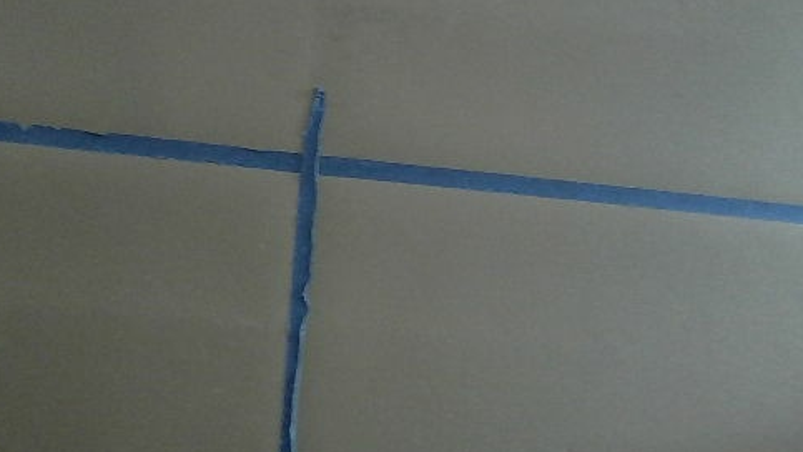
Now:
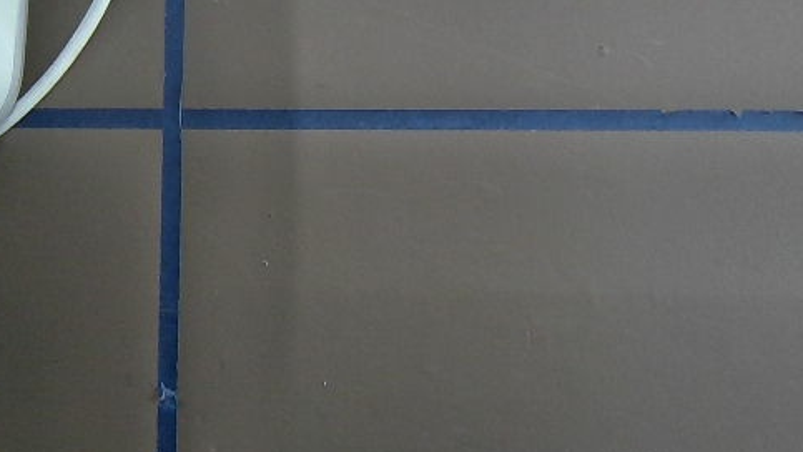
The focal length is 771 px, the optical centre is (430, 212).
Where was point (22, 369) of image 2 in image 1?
out of view
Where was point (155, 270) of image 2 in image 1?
out of view
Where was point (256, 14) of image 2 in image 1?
out of view
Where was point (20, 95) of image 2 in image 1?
out of view
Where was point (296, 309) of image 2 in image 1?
out of view
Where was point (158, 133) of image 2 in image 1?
out of view
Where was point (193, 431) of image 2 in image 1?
out of view
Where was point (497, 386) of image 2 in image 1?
out of view
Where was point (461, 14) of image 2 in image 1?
out of view
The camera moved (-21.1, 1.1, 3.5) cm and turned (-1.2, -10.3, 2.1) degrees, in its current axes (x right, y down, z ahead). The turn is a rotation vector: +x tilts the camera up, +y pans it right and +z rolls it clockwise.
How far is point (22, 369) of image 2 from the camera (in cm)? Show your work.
In image 1: out of view, so can't triangulate
Depth ≈ 38.3 cm
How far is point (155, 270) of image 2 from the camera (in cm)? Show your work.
In image 1: out of view, so can't triangulate
Depth ≈ 37.9 cm
